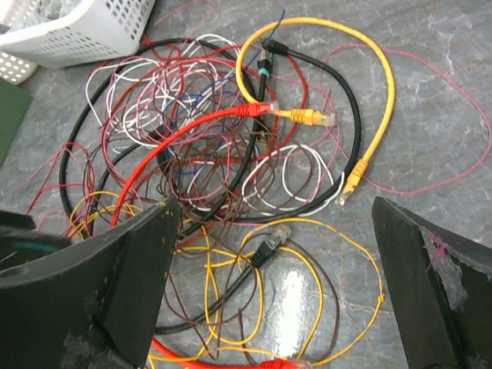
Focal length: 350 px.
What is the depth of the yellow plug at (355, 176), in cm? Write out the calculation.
Real span ≈ 4.3 cm
Edges: (340, 204), (364, 160)
Span in the image = √((364 − 340)² + (204 − 160)²) = 50 px
Depth = focal length × real span ÷ span in the image = 350 × 4.3 ÷ 50 = 30.1 cm
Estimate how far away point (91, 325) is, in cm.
8.0
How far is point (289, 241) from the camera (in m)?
0.305
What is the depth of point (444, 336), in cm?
8.7
